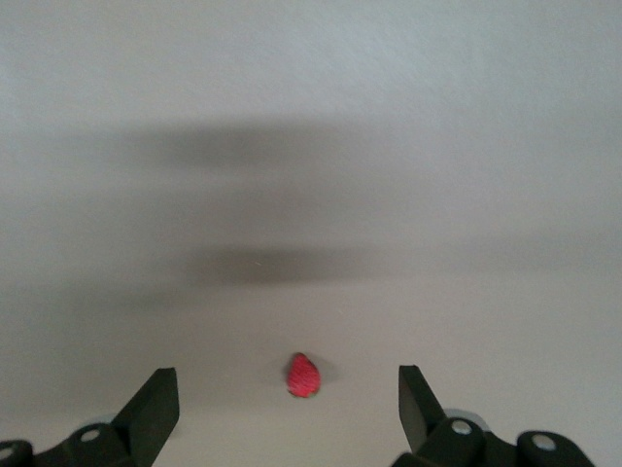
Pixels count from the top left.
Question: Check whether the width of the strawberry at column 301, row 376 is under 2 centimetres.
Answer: nope

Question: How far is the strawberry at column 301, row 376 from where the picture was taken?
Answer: 33.6 centimetres

